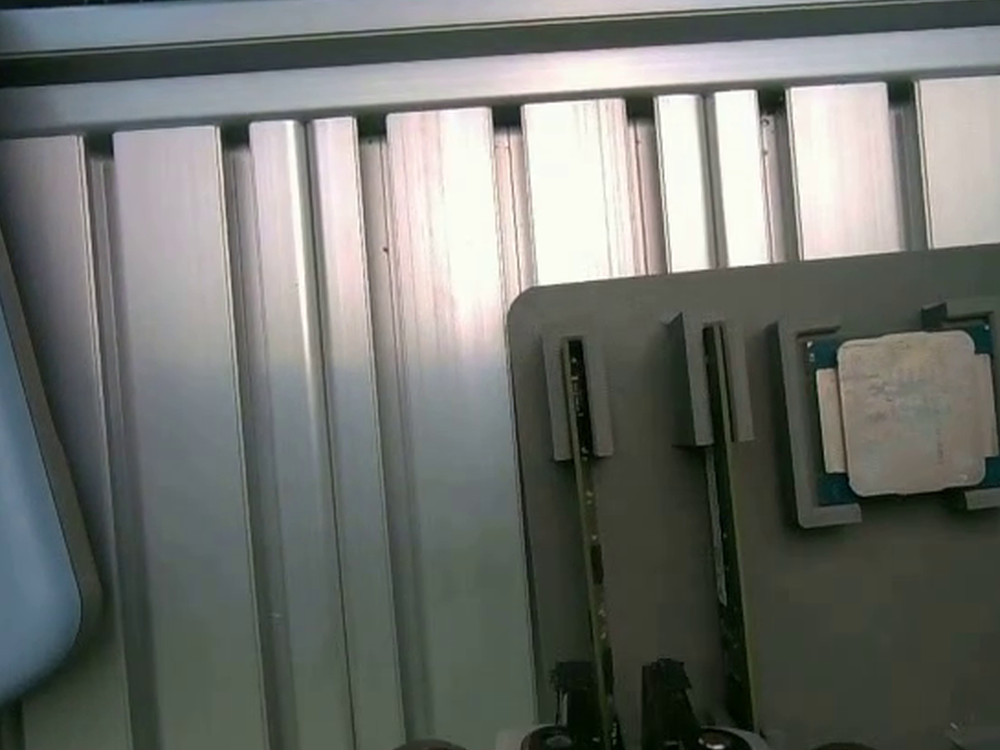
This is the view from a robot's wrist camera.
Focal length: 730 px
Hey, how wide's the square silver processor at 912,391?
1.6 inches
